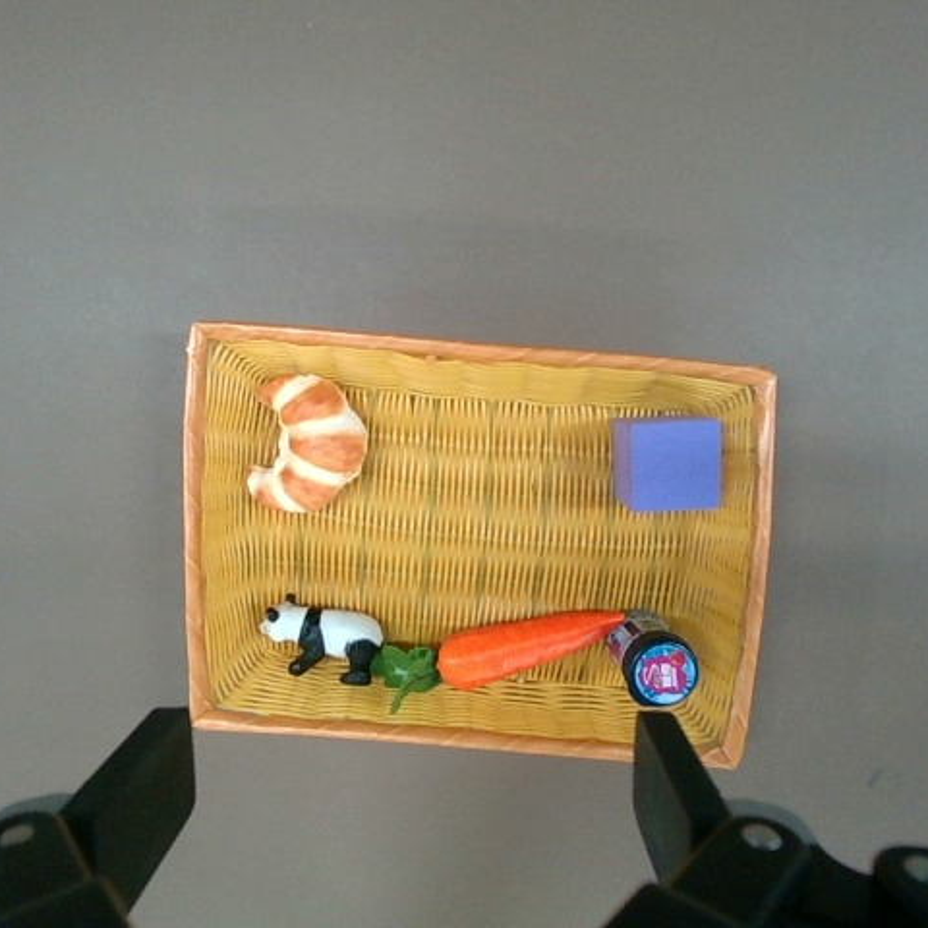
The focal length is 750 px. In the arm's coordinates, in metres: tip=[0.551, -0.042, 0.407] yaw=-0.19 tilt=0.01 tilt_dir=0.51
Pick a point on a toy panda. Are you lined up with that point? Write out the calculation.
Toy panda: pixel (327, 633)
Where the gripper would land: (445, 509)
Offset right in the image ≈ -0.088 m
Offset up in the image ≈ -0.086 m
Image right, in the arm's axes = (cos(yaw), sin(yaw)) = (cos(-0.19), sin(-0.19)) = (0.982, -0.189)
Image up, in the arm's axes = (-sin(yaw), cos(yaw)) = (0.189, 0.982)
Move = offset right × image right + offset up × image up = -0.088 × (0.982, -0.189) + (-0.086) × (0.189, 0.982) = (-0.103, -0.068) m
Target = tip + move = (0.551, -0.042) + (-0.103, -0.068) = (0.448, -0.110) m
Distance to move = √((-0.103)² + (-0.068)²) = 0.123 m
Lined up (within 0.02 m)? 0.123 ≥ 0.02, so no
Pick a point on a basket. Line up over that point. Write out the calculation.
Basket: pixel (482, 517)
Where the gripper would land: (445, 509)
Offset right in the image ≈ 0.027 m
Offset up in the image ≈ -0.006 m
Image right, in the arm's axes = (cos(yaw), sin(yaw)) = (cos(-0.19), sin(-0.19)) = (0.982, -0.189)
Image up, in the arm's axes = (-sin(yaw), cos(yaw)) = (0.189, 0.982)
Move = offset right × image right + offset up × image up = 0.027 × (0.982, -0.189) + (-0.006) × (0.189, 0.982) = (0.025, -0.011) m
Target = tip + move = (0.551, -0.042) + (0.025, -0.011) = (0.576, -0.053) m
Distance to move = √(0.025² + (-0.011)²) = 0.027 m
Lined up before moving (within 0.02 m)? 0.027 ≥ 0.02, so no
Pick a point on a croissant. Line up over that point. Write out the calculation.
Croissant: pixel (323, 443)
Where the gripper would land: (445, 509)
Offset right in the image ≈ -0.082 m
Offset up in the image ≈ 0.054 m
Image right, in the arm's axes = (cos(yaw), sin(yaw)) = (cos(-0.19), sin(-0.19)) = (0.982, -0.189)
Image up, in the arm's axes = (-sin(yaw), cos(yaw)) = (0.189, 0.982)
Move = offset right × image right + offset up × image up = -0.082 × (0.982, -0.189) + 0.054 × (0.189, 0.982) = (-0.070, 0.069) m
Target = tip + move = (0.551, -0.042) + (-0.070, 0.069) = (0.481, 0.027) m
Distance to move = √((-0.070)² + 0.069²) = 0.098 m
Lined up before moving (within 0.02 m)? 0.098 ≥ 0.02, so no
